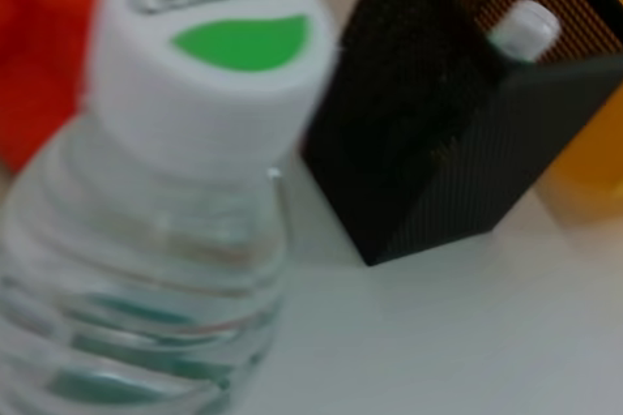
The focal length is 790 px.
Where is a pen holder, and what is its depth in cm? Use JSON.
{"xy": [434, 133], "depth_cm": 27.4}
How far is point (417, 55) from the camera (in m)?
0.273
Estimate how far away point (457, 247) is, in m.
0.348
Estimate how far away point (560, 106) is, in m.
0.277
